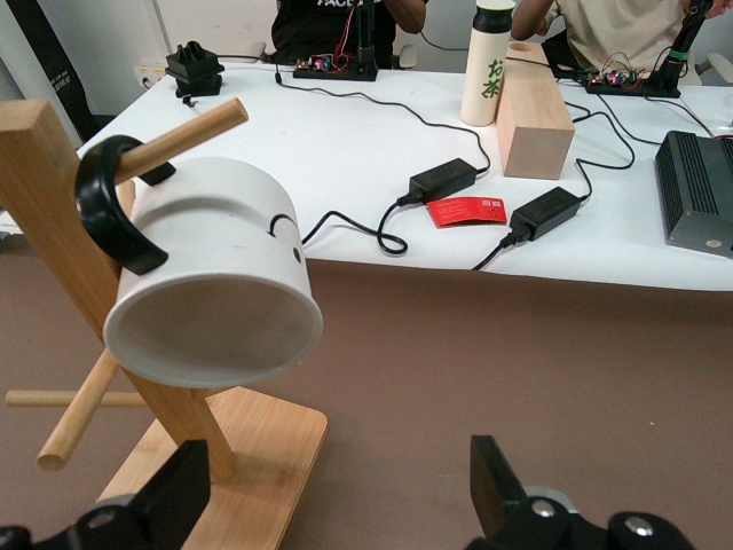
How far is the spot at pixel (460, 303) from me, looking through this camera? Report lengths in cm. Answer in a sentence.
The spot at pixel (460, 303) is at a depth of 54.6 centimeters.
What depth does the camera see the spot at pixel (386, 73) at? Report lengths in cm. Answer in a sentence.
From the lens, the spot at pixel (386, 73) is about 107.3 centimeters away.
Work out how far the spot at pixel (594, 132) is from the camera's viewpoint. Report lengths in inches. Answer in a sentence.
Seen from the camera, the spot at pixel (594, 132) lies at a depth of 34.3 inches.
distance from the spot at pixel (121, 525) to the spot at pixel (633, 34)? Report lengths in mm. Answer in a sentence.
The spot at pixel (121, 525) and the spot at pixel (633, 34) are 1514 millimeters apart.
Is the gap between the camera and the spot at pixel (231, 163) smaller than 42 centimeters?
Yes
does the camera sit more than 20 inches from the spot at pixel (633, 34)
Yes
